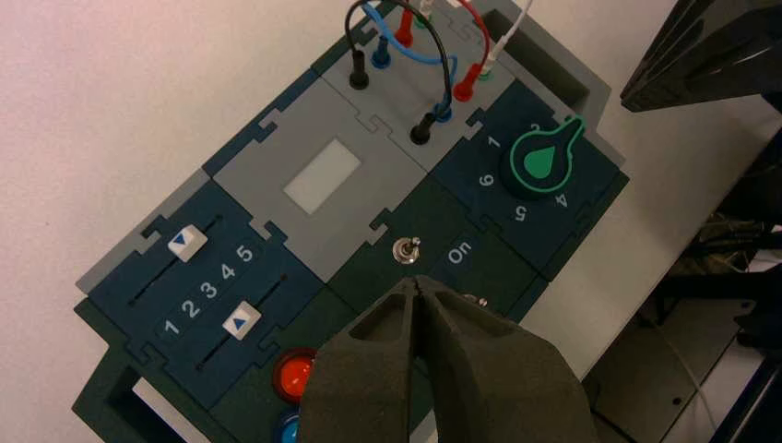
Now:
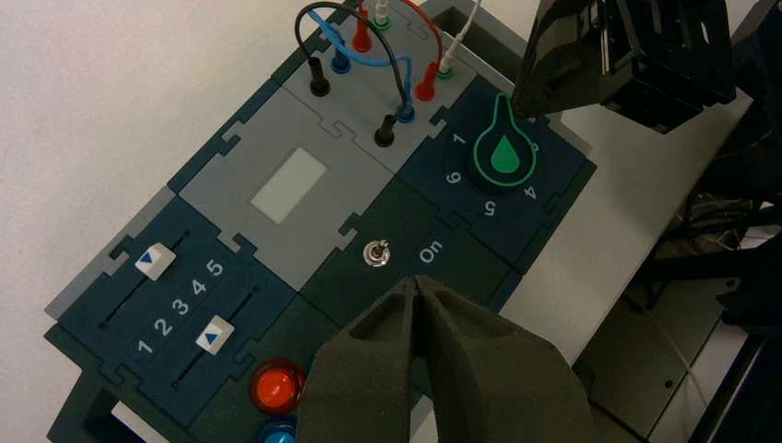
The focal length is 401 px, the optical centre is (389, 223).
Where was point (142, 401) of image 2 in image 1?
[166, 380]
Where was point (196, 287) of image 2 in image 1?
[225, 272]
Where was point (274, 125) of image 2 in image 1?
[311, 116]
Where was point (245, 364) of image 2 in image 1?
[270, 351]
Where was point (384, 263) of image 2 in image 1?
[412, 261]
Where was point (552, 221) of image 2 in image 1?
[582, 231]
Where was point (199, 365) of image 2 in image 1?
[224, 349]
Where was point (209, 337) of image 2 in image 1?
[237, 322]
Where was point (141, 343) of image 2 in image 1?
[168, 324]
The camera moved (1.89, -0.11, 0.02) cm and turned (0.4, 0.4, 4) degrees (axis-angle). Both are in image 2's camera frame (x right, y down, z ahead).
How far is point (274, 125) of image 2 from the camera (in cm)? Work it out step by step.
Match in image 1: (311, 116)
Lens distortion: small
With the camera's turn undone = (311, 116) rotated by (-0.4, -0.4, -4) degrees = (301, 125)
Shift in x = 301 - 274 = 27 px
Pixels from centre = 301 - 389 = -88 px
Depth = (focal length × move right - pixels from centre × move ahead) / shift = (401 × 1.89 - (-88) × 0.02) / 27 = (757.89 - (-1.76)) / 27 = 759.65 / 27 = 28.1 cm
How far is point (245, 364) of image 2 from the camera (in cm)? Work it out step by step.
Match in image 1: (270, 351)
Lens distortion: small
With the camera's turn undone = (270, 351) rotated by (-0.4, -0.4, -4) degrees = (276, 362)
Shift in x = 276 - 245 = 31 px
Pixels from centre = 276 - 389 = -113 px
Depth = (focal length × move right - pixels from centre × move ahead) / shift = (401 × 1.89 - (-113) × 0.02) / 31 = (757.89 - (-2.26)) / 31 = 760.15 / 31 = 24.5 cm
